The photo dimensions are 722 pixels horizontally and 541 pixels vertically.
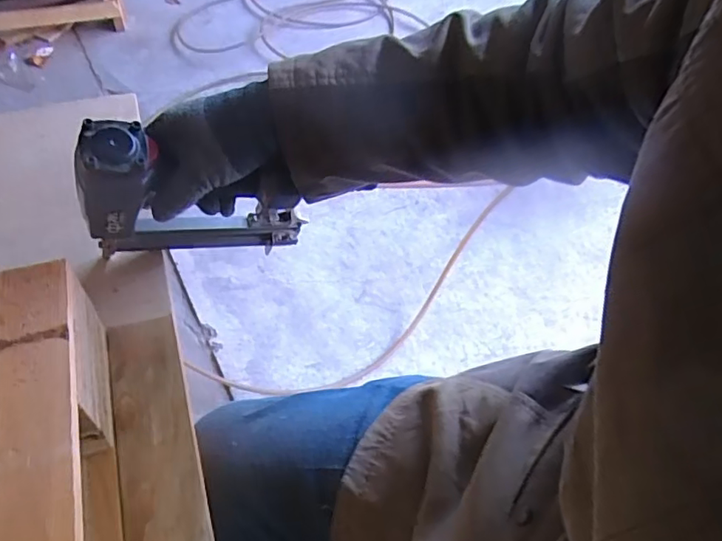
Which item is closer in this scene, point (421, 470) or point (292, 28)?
point (421, 470)

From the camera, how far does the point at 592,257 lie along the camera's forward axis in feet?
4.48

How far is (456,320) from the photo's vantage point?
1268 millimetres

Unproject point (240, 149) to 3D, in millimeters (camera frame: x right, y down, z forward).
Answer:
(-98, -97, 445)

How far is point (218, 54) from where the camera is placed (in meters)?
1.51

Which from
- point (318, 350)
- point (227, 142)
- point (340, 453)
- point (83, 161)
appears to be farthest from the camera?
point (318, 350)

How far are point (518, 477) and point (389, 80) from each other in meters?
0.29

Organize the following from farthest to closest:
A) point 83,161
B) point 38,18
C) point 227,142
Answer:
point 38,18 → point 227,142 → point 83,161

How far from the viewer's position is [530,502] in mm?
374

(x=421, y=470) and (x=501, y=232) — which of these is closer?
(x=421, y=470)

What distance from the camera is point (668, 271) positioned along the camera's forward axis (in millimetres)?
238

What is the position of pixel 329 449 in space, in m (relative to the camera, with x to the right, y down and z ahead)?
(-0.032, 0.161, 0.510)

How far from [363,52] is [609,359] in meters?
0.29

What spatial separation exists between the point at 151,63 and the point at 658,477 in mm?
1662

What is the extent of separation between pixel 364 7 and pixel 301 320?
1.06 m

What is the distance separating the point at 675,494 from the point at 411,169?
1.022 ft

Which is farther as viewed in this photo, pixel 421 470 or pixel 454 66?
pixel 421 470

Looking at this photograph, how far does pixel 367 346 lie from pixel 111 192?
830 mm

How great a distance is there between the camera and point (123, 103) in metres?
0.69

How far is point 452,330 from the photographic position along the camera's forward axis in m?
1.25

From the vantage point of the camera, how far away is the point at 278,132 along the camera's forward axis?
44.6cm

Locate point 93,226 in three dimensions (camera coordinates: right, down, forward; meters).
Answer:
(-0.233, -0.038, 0.463)

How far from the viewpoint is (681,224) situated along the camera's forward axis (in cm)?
23.8
